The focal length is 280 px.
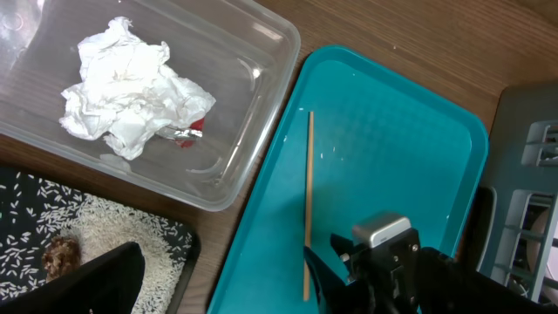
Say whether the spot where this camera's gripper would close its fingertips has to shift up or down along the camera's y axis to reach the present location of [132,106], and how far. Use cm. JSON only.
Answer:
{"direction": "up", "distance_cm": 8.3}

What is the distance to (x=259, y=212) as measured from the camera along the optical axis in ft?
1.156

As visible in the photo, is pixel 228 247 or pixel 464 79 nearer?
pixel 228 247

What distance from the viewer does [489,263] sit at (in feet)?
1.247

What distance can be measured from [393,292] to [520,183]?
0.299 metres

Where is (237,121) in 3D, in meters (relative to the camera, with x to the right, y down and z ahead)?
(-0.052, -0.044, 0.347)

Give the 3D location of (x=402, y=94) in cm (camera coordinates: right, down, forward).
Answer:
(17.3, -9.0, 39.9)

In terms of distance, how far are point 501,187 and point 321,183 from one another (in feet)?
0.856

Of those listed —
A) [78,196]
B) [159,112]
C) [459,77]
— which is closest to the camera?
[159,112]

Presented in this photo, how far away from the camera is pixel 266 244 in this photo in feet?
1.162

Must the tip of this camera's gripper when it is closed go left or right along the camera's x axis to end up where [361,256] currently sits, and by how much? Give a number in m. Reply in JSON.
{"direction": "right", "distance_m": 0.061}

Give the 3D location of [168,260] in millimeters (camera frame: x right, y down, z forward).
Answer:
(-127, 117, 321)

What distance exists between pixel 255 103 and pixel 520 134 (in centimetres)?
37.4

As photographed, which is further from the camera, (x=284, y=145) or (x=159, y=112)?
(x=284, y=145)

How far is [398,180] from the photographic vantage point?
1.304 feet

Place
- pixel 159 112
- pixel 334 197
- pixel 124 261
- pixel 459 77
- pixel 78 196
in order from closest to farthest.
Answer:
pixel 124 261 < pixel 159 112 < pixel 78 196 < pixel 334 197 < pixel 459 77

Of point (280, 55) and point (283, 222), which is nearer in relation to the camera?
point (280, 55)

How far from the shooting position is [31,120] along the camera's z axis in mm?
298

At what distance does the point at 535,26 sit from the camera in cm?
45.7

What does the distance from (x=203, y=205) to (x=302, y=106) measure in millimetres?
175

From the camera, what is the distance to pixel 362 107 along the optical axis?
15.17 inches

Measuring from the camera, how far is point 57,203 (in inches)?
11.84

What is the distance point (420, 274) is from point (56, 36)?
39.4 cm

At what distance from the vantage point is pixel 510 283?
0.357 metres

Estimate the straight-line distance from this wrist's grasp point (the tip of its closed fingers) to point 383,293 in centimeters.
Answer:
14.9

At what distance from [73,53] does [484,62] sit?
55.9cm

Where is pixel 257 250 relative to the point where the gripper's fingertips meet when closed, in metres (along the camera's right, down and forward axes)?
(-0.027, 0.081, 0.256)
